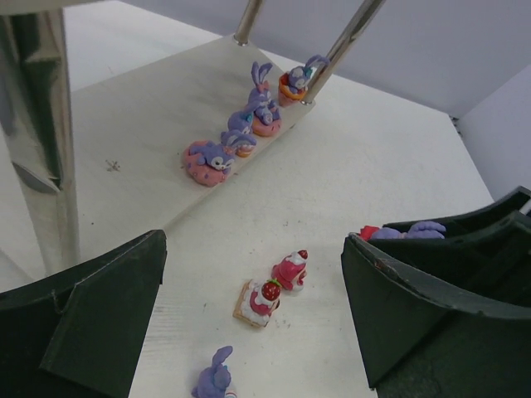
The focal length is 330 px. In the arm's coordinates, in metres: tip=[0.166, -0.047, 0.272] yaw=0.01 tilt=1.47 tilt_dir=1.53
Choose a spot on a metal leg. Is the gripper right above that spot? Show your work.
Metal leg: pixel (36, 122)
Going straight down, the gripper lands at: (159, 337)
Error right in the image ≈ -0.092 m
Error up in the image ≈ 0.020 m
Image right, in the arm's axes = (cos(yaw), sin(yaw)) = (cos(0.01), sin(0.01)) = (1.000, 0.010)
Image up, in the arm's axes = (-sin(yaw), cos(yaw)) = (-0.010, 1.000)
Move = error right · image right + error up · image up = -0.092 · (1.000, 0.010) + 0.020 · (-0.010, 1.000) = (-0.092, 0.019) m
Target = tip + move = (0.166, -0.047) + (-0.092, 0.019) = (0.074, -0.028) m
Length of the move = √((-0.092)² + 0.019²) = 0.094 m
Lined up (within 0.02 m)? 0.094 ≥ 0.02, so no
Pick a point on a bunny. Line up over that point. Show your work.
Bunny: pixel (299, 75)
Going straight down, the gripper lands at: (159, 337)
Error right in the image ≈ 0.118 m
Error up in the image ≈ 0.353 m
Image right, in the arm's axes = (cos(yaw), sin(yaw)) = (cos(0.01), sin(0.01)) = (1.000, 0.010)
Image up, in the arm's axes = (-sin(yaw), cos(yaw)) = (-0.010, 1.000)
Move = error right · image right + error up · image up = 0.118 · (1.000, 0.010) + 0.353 · (-0.010, 1.000) = (0.114, 0.354) m
Target = tip + move = (0.166, -0.047) + (0.114, 0.354) = (0.280, 0.307) m
Length of the move = √(0.114² + 0.354²) = 0.372 m
Lined up to begin with (within 0.02 m)? 0.372 ≥ 0.02, so no
